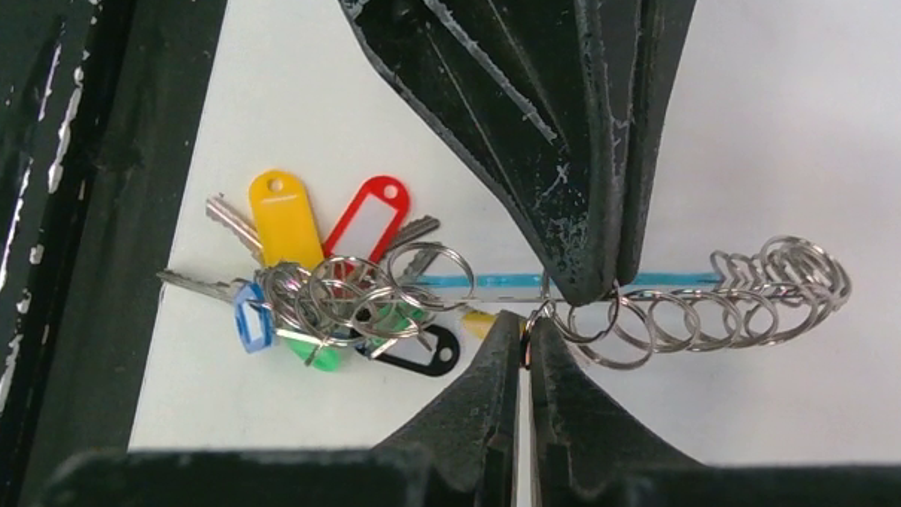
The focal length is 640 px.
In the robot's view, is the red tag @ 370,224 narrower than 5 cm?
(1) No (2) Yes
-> (2) Yes
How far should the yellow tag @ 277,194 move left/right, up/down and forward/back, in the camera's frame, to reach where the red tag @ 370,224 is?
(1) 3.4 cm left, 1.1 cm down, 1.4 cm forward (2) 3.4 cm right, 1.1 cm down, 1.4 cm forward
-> (2) 3.4 cm right, 1.1 cm down, 1.4 cm forward
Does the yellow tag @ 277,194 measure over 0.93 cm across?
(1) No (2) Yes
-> (2) Yes
